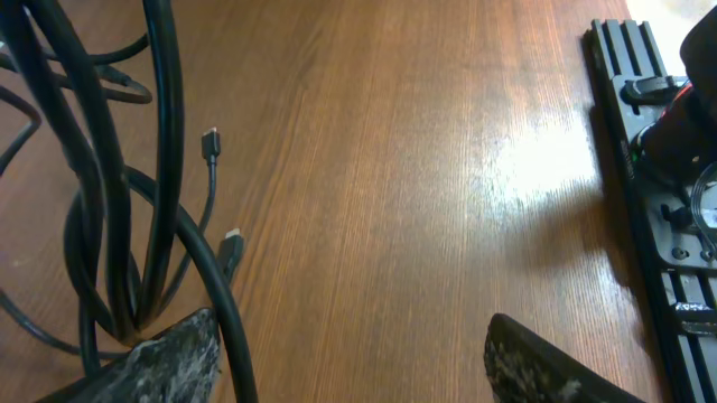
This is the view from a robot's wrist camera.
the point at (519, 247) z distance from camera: 32 centimetres
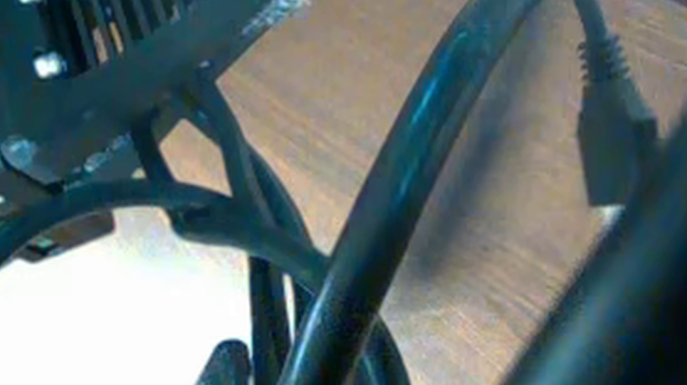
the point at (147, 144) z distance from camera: 20 centimetres
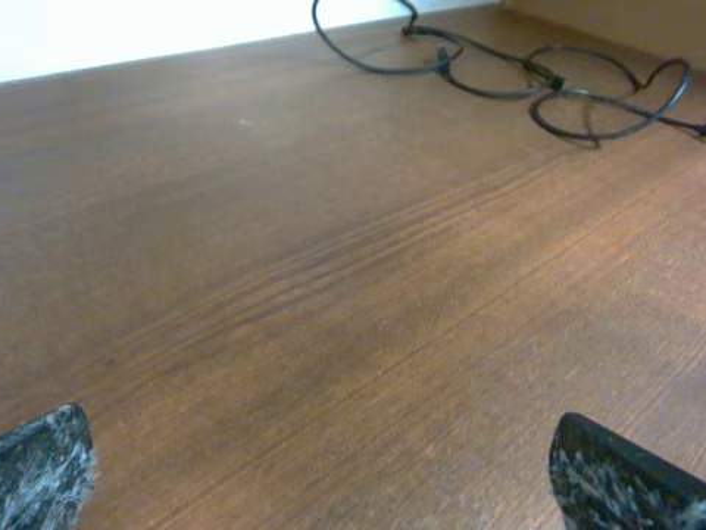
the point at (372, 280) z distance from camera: 32 centimetres
